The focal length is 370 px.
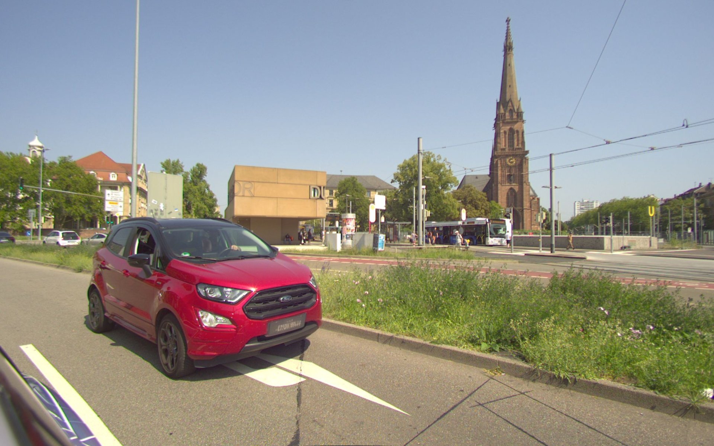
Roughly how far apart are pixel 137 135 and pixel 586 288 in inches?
590

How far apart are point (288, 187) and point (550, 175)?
23.1 m

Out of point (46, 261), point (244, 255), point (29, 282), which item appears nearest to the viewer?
point (244, 255)

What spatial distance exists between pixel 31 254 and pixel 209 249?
60.9 ft

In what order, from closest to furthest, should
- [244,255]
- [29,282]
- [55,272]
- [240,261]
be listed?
1. [240,261]
2. [244,255]
3. [29,282]
4. [55,272]

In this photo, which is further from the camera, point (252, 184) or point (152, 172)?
point (252, 184)

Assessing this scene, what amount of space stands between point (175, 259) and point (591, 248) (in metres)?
42.7

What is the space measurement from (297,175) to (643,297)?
34082mm

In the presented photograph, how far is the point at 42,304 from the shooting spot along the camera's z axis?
747 cm

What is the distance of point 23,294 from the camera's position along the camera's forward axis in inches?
347

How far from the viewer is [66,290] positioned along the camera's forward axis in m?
9.32

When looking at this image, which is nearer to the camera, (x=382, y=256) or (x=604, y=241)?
(x=382, y=256)

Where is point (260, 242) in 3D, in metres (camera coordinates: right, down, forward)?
(-1.27, 0.27, 5.16)

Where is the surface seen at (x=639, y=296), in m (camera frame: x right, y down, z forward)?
(4.26, 1.08, 5.49)

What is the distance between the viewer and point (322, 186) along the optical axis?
38.3m

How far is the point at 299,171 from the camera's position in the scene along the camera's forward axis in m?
37.3

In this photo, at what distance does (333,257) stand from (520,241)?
1292 inches

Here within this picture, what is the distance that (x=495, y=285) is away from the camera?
7.08 metres

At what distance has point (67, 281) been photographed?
1083 centimetres

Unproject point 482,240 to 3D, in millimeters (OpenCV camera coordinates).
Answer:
(13488, 1853, 38314)

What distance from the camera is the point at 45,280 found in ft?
36.3

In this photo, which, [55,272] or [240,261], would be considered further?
[55,272]

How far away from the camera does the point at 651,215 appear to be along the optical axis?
38.8 metres
